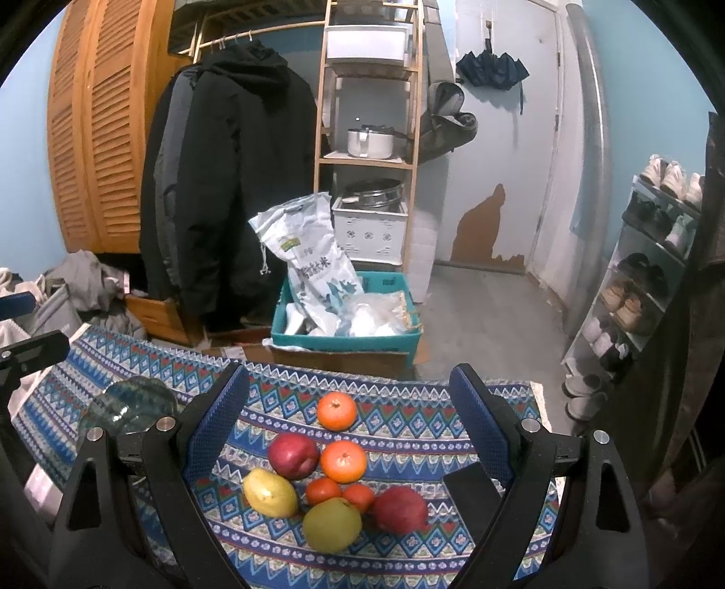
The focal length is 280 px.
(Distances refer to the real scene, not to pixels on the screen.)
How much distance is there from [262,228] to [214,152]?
9.38 inches

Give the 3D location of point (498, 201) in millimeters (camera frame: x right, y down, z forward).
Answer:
(894, -554, 1463)

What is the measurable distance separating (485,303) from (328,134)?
113.7cm

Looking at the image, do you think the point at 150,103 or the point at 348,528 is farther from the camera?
the point at 150,103

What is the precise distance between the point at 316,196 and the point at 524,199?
1421mm

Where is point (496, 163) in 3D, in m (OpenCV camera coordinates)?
(0.849, -0.752, 1.339)

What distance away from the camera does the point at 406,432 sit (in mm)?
415

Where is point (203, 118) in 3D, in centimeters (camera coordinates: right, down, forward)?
(-36.2, -42.8, 51.7)

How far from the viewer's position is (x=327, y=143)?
92.1 centimetres

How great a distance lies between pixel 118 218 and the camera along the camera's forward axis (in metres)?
0.71

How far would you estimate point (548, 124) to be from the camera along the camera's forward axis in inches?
44.45

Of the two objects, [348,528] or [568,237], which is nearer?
[348,528]

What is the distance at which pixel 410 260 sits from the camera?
1.22 metres

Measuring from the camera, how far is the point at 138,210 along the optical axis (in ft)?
2.27

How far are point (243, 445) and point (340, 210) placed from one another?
0.64m

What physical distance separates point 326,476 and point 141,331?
41.06 inches

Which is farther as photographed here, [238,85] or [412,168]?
[412,168]

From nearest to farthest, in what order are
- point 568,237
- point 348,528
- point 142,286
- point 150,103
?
point 348,528, point 150,103, point 142,286, point 568,237

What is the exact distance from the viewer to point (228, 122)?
1.822ft

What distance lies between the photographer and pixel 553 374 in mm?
944

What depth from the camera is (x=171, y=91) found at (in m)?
0.51

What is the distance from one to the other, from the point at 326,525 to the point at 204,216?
661mm

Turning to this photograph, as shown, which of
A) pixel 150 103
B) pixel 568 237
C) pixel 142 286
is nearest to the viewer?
pixel 150 103
